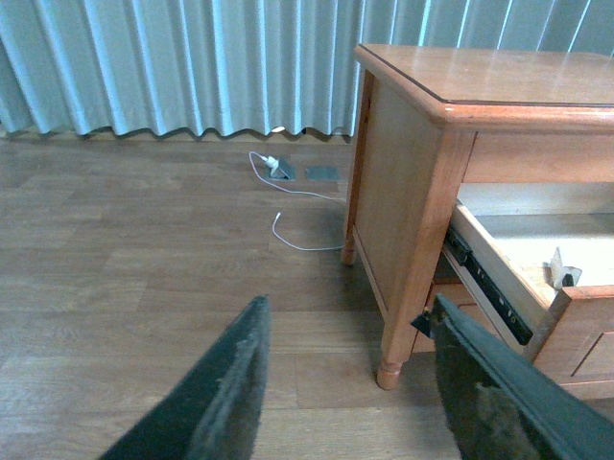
In the real scene, the wooden floor at x=145, y=250 and the point at x=197, y=233 are separated by 0.5 feet, point to point.
By my estimate, the point at x=197, y=233 is 3.6 feet from the camera.
From where the picture was taken, the point at x=307, y=39 is about 5.1 feet away.
Relative to the camera, the wooden floor at x=145, y=250 sits at a depth of 3.4 feet.
The point at x=227, y=97 lies at roughly 5.4 feet from the camera.
By my estimate, the point at x=275, y=195 is 4.3 feet from the camera.
The distance separating the point at x=532, y=148 and the point at x=275, y=195 is roughly 3.1 feet.
Seen from the camera, of the point at x=532, y=148 and the point at x=401, y=247 the further one is the point at x=401, y=247.
